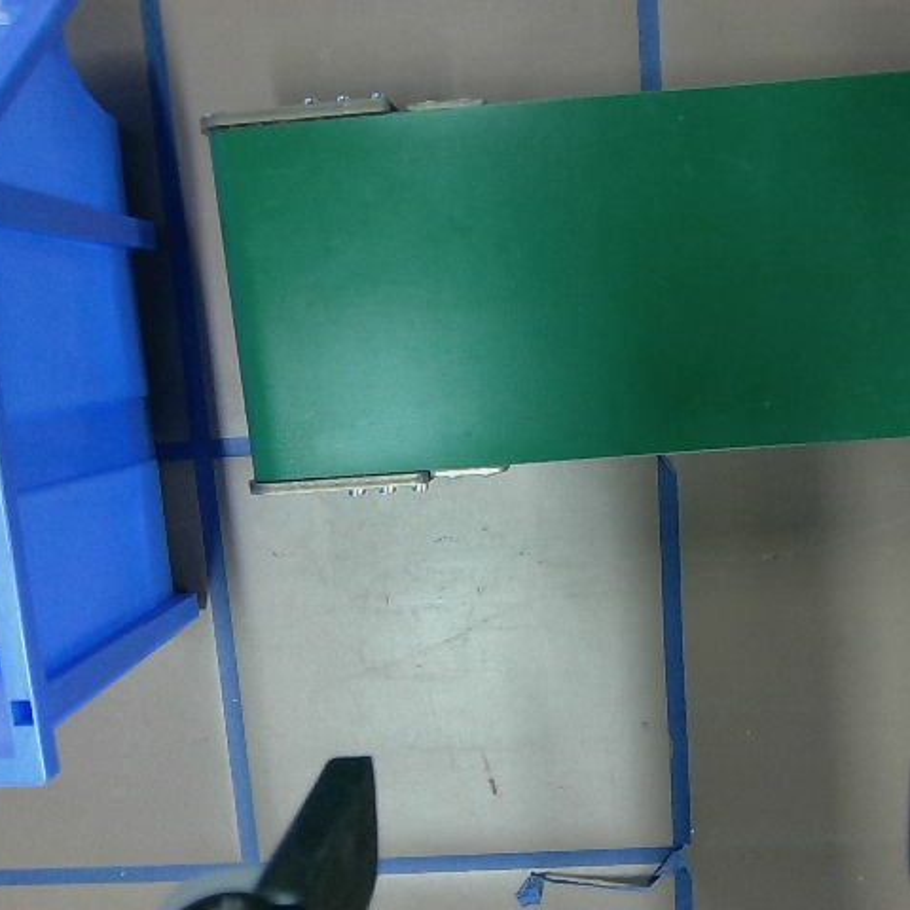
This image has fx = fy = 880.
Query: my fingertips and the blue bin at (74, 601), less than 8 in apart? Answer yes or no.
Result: No
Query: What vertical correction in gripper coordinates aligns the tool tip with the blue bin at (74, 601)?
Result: Down by 1.1 in
